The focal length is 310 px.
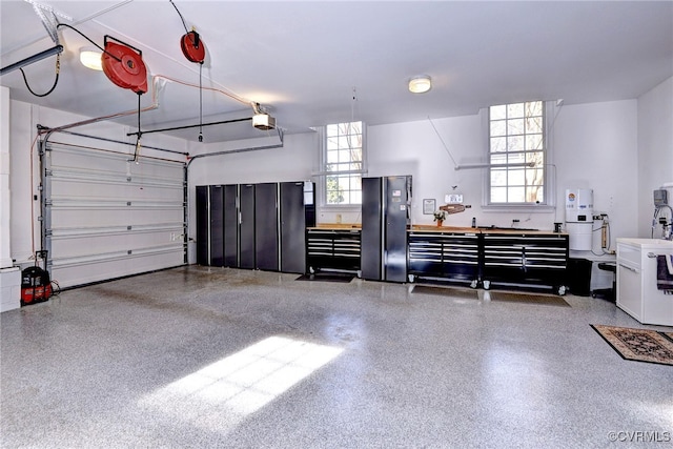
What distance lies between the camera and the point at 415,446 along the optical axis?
5.38ft

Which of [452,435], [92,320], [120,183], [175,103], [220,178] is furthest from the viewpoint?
[220,178]

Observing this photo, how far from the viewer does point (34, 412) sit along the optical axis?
1936 millimetres

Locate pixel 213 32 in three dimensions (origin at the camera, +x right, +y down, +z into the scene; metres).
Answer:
(-1.08, -1.70, 2.78)

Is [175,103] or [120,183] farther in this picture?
[120,183]

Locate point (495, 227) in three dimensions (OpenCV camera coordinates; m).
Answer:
(2.57, 0.05, 5.08)

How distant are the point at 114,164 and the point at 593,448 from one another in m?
7.00

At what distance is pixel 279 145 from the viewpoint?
6066 millimetres

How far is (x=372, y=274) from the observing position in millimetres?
5469

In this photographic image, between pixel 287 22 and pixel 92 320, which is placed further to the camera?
pixel 92 320

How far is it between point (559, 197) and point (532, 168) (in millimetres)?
589

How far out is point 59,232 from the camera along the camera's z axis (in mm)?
4902

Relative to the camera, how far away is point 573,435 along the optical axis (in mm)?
1715

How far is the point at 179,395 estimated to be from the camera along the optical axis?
2.10 metres

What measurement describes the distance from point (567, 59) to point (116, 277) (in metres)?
7.32

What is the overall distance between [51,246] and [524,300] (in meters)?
6.94

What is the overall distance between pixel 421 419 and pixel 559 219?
4390mm

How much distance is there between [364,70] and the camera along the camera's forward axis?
3.60 meters

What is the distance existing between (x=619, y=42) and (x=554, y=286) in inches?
123

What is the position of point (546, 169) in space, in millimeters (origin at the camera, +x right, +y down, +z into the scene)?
(3240, -844, 4859)

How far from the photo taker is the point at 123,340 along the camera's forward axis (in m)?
3.01

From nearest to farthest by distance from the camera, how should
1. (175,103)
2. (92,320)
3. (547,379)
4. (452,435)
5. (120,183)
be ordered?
(452,435), (547,379), (92,320), (175,103), (120,183)

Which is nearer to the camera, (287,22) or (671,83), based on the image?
(287,22)
